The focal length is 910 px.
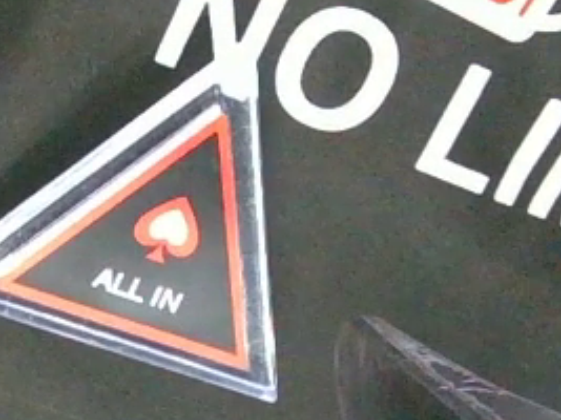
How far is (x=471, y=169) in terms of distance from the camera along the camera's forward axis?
184 millimetres

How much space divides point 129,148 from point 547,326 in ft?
0.321

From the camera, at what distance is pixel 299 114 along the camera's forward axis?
171mm

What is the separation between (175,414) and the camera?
19.3cm

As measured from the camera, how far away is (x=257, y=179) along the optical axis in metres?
0.175

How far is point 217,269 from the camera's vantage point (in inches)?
7.10

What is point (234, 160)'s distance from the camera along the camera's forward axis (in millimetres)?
172

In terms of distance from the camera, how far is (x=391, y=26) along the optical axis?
0.552ft

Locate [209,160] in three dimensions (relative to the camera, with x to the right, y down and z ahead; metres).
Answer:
(-0.014, -0.009, 0.170)

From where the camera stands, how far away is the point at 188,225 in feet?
0.574

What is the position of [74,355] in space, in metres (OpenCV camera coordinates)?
(-0.043, 0.030, 0.182)

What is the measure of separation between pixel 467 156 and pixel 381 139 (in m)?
0.018

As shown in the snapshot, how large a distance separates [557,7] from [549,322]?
0.067 meters

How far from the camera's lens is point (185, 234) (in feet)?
0.575

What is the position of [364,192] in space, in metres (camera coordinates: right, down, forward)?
(0.015, -0.003, 0.181)
